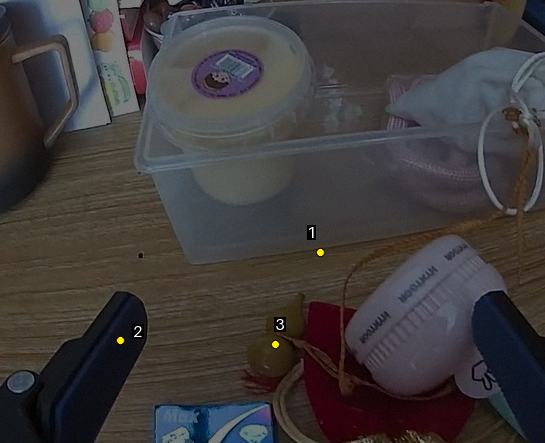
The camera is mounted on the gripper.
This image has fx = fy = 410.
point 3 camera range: 160 mm
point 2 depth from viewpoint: 98 mm
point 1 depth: 209 mm
